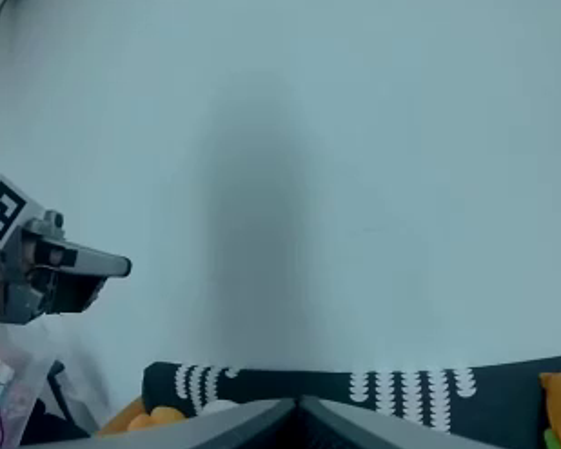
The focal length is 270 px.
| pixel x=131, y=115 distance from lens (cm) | 82.0 |
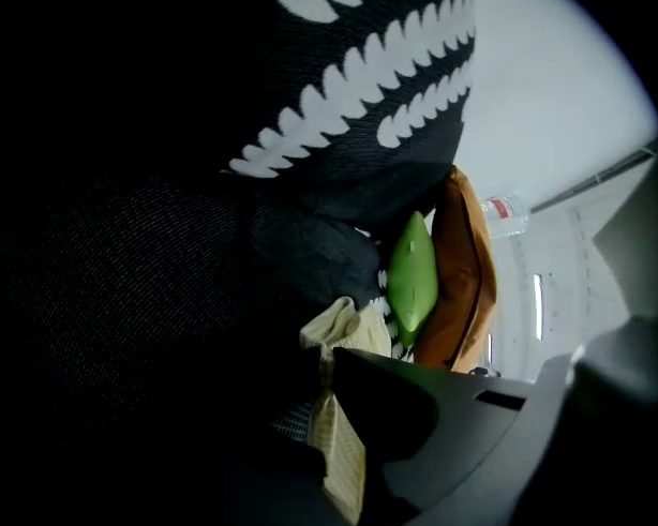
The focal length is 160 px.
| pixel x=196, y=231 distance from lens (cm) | 8.0 |
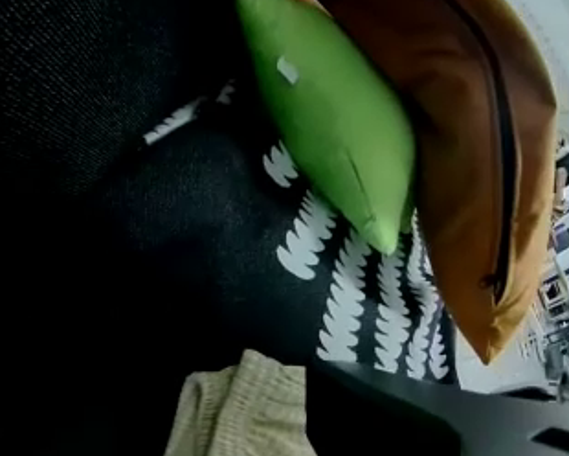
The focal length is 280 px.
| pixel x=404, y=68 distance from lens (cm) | 22.4 |
